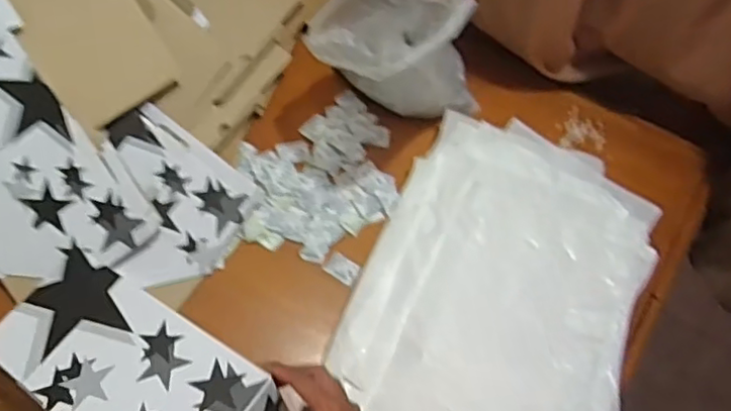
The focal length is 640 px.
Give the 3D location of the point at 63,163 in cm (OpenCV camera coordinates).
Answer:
(-34.6, -5.0, 69.2)

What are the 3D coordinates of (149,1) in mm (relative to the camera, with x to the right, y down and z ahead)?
(-262, -244, 761)

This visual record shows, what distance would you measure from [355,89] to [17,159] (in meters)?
0.45

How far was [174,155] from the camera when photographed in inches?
29.93

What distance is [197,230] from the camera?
75.8 cm

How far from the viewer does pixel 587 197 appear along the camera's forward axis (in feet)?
2.78

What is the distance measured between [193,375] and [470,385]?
32.5 centimetres

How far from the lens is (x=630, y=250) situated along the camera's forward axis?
32.34 inches

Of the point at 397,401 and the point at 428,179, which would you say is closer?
the point at 397,401

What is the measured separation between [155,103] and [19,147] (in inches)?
6.69

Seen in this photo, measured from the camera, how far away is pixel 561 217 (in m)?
0.84

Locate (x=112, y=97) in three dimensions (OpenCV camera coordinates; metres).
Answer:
(-0.303, -0.129, 0.738)

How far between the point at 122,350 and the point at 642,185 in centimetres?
70.2

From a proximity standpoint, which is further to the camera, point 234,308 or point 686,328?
point 686,328

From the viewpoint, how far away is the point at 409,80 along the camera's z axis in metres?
0.81

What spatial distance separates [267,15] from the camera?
0.87 metres

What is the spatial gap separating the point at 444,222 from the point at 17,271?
514mm

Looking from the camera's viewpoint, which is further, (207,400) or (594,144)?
(594,144)

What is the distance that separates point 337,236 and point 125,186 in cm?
26.4

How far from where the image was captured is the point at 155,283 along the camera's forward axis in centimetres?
73.4

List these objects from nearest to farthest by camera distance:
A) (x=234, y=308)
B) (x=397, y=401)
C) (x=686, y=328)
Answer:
1. (x=397, y=401)
2. (x=234, y=308)
3. (x=686, y=328)

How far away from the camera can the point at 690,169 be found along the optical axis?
2.958ft

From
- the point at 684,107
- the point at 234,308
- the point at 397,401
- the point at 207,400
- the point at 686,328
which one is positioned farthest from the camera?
the point at 686,328
